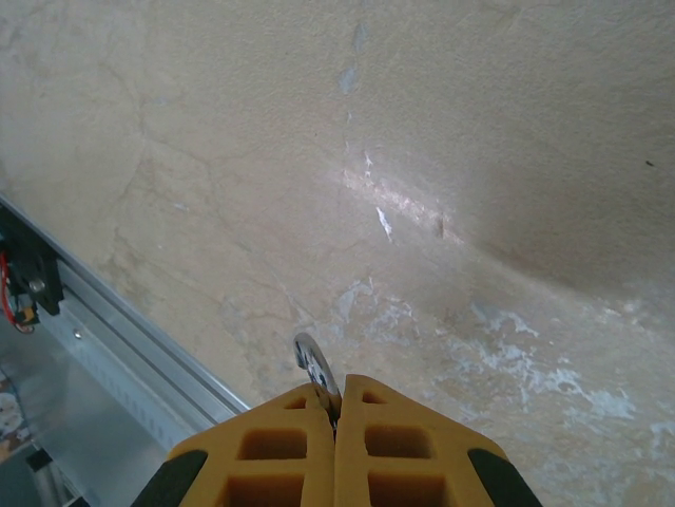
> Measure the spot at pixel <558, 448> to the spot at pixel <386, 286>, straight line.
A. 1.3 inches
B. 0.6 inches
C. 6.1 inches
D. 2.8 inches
D.
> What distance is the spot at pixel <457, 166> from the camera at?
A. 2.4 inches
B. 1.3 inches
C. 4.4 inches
C.
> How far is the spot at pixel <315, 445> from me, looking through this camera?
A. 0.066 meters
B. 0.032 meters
A.
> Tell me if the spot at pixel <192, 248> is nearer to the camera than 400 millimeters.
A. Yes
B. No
A.
